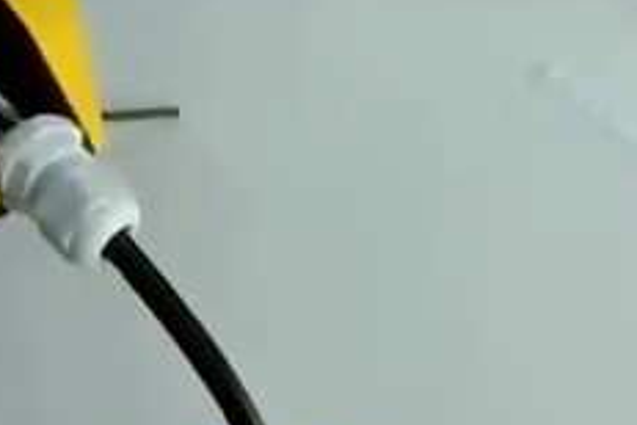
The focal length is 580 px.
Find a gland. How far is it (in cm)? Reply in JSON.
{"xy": [64, 189], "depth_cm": 11.2}
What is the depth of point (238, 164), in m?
0.381
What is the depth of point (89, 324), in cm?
28.2
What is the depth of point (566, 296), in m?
0.332
